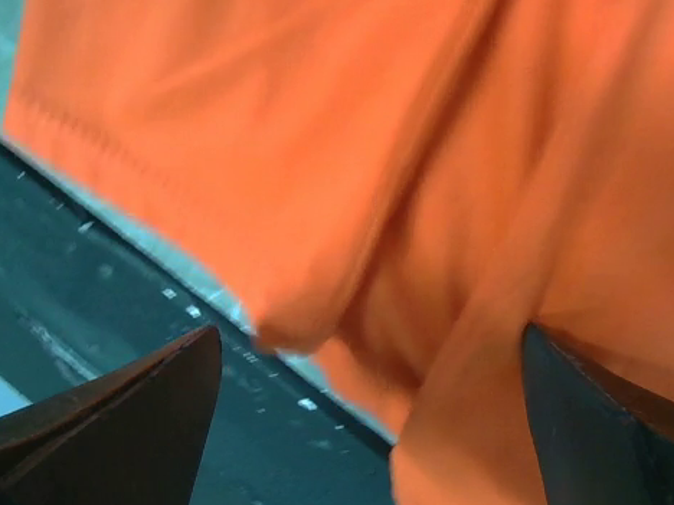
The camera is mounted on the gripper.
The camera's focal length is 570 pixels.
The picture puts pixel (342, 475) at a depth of 20.0 cm.
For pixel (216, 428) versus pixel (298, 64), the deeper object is pixel (216, 428).
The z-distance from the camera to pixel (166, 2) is 16.0 cm.
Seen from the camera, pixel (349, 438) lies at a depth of 19.2 cm.
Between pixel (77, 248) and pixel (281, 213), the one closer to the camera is pixel (281, 213).
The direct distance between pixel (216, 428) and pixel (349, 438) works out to 5.9 cm.
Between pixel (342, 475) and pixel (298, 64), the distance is 13.8 cm.
